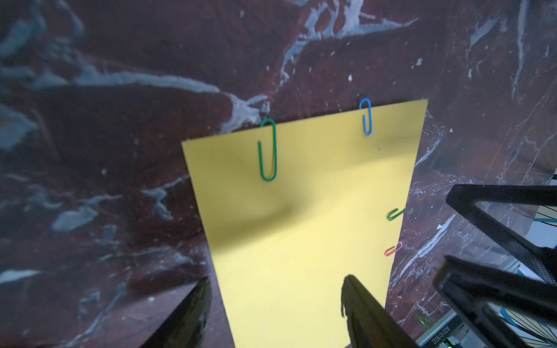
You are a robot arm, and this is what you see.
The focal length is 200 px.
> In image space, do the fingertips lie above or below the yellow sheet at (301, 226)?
The fingertips appear below the yellow sheet at (301, 226) in the frame.
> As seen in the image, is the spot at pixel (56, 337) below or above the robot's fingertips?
In the image, the spot at pixel (56, 337) is below the robot's fingertips.
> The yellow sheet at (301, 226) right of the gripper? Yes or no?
Yes.
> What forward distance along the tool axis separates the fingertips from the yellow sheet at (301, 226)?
Around 31 mm to go.
